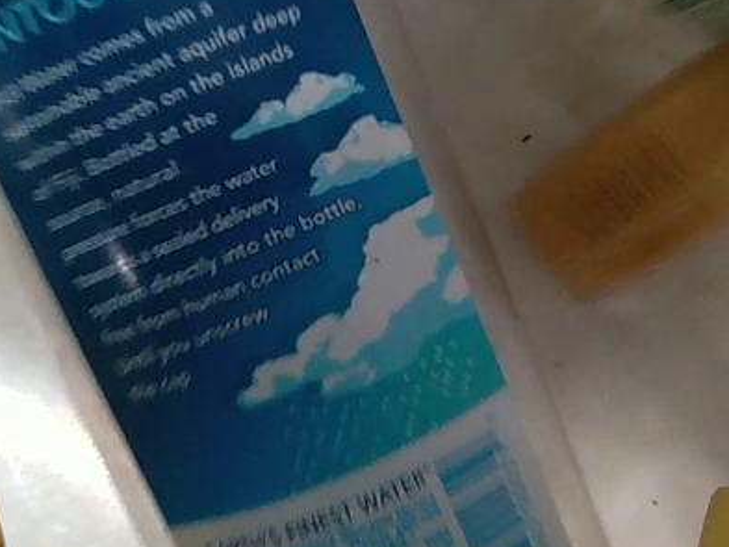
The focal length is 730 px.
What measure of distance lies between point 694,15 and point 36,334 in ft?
0.420

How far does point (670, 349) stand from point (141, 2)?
0.110 m

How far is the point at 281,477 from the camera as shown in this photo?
0.074 metres

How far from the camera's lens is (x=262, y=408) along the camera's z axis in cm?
7.3

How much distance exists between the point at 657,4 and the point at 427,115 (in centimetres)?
4.3

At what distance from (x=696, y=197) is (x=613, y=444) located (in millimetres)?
49

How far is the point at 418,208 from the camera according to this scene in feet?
0.241

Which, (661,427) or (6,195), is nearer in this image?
(6,195)

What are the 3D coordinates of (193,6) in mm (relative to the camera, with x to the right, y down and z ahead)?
(-16, -25, 66)

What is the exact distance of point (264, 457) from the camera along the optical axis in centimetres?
7.4

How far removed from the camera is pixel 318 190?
70mm

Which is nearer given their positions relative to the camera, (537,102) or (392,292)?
(392,292)

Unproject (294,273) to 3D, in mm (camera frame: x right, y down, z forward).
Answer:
(-7, 0, 71)

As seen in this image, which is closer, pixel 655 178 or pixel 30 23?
pixel 30 23

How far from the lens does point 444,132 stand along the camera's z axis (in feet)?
0.413

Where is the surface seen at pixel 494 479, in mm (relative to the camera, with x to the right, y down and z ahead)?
(14, 22, 77)

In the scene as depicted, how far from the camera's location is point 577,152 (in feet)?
0.405

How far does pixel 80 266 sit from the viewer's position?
0.230 ft

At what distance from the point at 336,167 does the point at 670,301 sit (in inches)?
3.41

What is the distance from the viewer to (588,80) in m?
0.125
